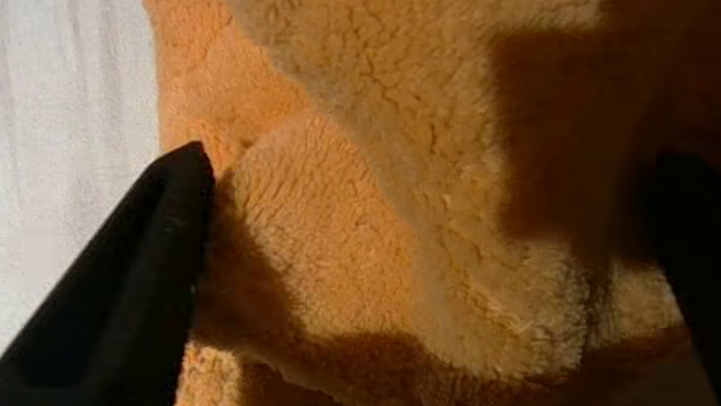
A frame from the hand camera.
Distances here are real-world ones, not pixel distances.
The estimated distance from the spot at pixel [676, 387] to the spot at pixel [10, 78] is 7.4 in.
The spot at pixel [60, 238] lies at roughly 7.6 in from the camera.
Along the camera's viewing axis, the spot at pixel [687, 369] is 6.6 in out.
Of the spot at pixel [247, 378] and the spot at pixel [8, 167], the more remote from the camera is the spot at pixel [8, 167].
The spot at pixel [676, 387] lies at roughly 6.6 in from the camera.
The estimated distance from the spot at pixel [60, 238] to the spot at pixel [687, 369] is 6.5 in.
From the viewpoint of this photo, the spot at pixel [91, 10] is 7.3 in away.
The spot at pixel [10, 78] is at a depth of 7.5 in.
